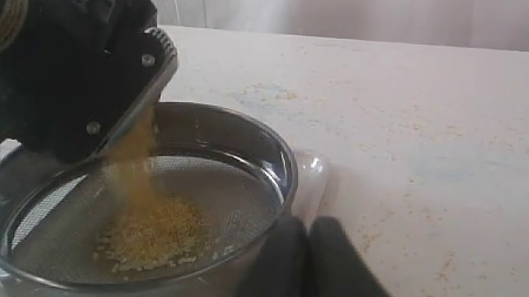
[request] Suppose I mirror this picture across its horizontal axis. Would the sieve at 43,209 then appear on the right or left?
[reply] left
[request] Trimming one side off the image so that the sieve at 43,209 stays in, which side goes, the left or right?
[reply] right
